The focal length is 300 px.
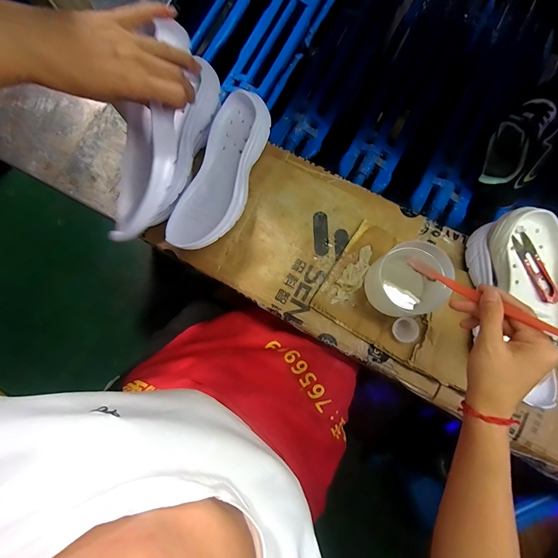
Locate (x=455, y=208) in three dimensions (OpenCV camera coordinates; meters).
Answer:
(0.309, -0.123, 0.526)

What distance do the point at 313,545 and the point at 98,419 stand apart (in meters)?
0.196

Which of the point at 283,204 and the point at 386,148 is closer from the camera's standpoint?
the point at 283,204

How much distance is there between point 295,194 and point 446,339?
31.8 centimetres

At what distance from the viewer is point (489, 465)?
0.917 ft

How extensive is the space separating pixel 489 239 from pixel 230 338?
41.7cm

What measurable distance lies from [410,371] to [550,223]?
10.62 inches

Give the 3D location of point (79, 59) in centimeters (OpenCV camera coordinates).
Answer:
(-15.3, -16.9, 23.1)

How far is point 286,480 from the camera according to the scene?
0.269 meters

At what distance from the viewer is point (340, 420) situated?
0.509m

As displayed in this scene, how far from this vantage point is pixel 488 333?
28.7cm

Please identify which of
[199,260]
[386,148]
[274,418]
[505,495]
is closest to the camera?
[505,495]

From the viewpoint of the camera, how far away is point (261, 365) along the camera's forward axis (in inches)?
19.62

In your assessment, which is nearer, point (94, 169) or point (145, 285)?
point (94, 169)

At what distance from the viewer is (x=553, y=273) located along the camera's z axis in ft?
1.304

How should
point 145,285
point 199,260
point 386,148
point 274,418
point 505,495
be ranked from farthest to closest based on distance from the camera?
point 145,285, point 386,148, point 199,260, point 274,418, point 505,495

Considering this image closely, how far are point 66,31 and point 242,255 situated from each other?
1.019 feet

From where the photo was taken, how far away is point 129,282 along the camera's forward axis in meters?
1.262

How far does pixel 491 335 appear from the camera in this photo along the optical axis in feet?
0.937

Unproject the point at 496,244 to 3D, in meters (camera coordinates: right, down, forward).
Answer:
(0.290, -0.046, 0.401)

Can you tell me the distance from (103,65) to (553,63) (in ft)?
2.418

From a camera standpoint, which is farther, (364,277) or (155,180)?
(364,277)

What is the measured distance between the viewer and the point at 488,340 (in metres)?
0.286
